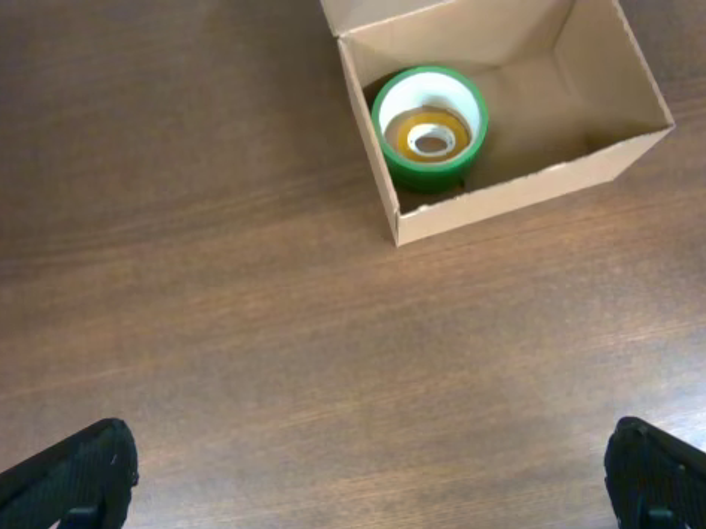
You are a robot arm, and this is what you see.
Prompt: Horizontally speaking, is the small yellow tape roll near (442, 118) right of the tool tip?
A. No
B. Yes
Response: B. Yes

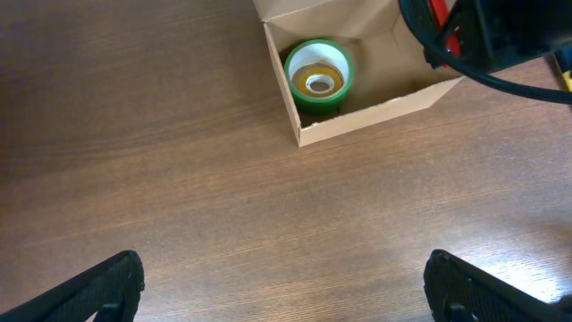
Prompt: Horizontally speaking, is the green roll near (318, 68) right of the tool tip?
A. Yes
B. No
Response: A. Yes

